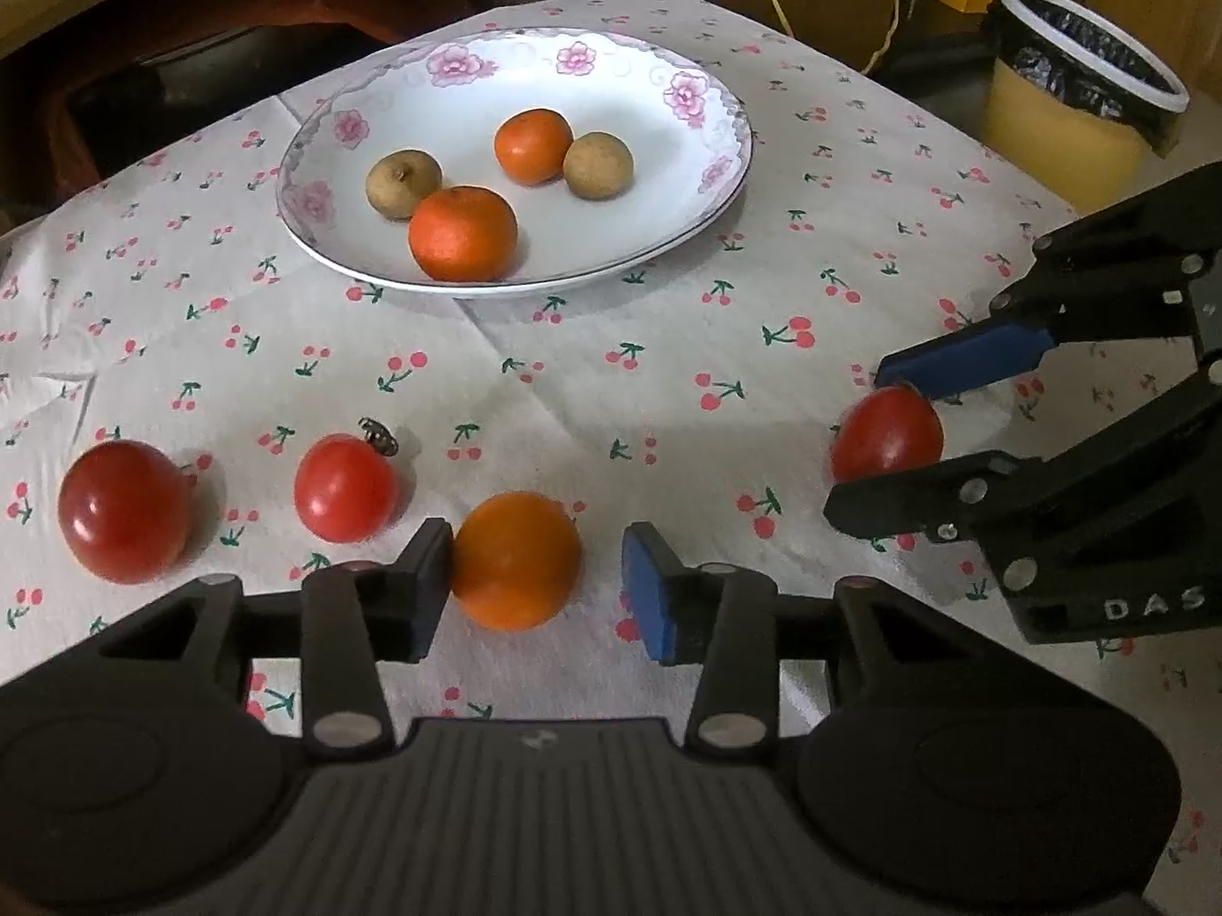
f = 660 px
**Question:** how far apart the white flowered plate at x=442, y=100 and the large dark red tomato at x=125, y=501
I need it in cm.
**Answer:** 22.4 cm

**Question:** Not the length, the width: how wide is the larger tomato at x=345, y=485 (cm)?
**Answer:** 2.7 cm

